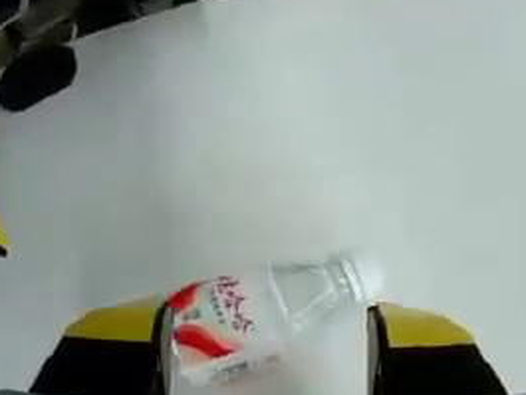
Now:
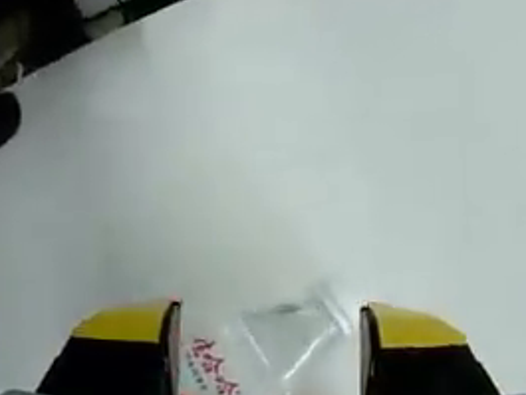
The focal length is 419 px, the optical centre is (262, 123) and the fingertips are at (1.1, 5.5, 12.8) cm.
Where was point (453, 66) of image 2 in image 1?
[485, 84]
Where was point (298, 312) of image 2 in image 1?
[315, 271]
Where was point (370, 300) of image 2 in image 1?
[379, 299]
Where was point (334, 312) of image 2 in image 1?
[348, 278]
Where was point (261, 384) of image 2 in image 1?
[274, 328]
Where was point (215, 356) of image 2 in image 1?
[237, 294]
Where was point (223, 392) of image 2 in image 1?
[238, 327]
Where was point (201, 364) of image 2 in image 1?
[223, 299]
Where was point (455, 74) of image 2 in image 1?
[486, 91]
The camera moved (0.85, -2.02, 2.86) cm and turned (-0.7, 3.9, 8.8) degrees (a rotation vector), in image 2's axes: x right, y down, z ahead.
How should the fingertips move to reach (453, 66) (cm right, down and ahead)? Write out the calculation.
Match in image 1: (485, 84)
Lens distortion: too large to triangulate
Depth by eye ≈ 32.0 cm
Right of the camera ≈ 15.8 cm
Down from the camera ≈ -4.7 cm
Offset = (right, down, depth) - fingertips = (15.8, -4.7, 32.0) - (1.1, 5.5, 12.8) = (14.7, -10.2, 19.2) cm
Between the fingers? no
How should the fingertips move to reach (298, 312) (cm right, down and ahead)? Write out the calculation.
Match in image 1: (315, 271)
Lens distortion: too large to triangulate
Depth by eye ≈ 19.1 cm
Right of the camera ≈ 1.8 cm
Down from the camera ≈ 9.3 cm
Offset = (right, down, depth) - fingertips = (1.8, 9.3, 19.1) - (1.1, 5.5, 12.8) = (0.7, 3.8, 6.3) cm
Between the fingers? no
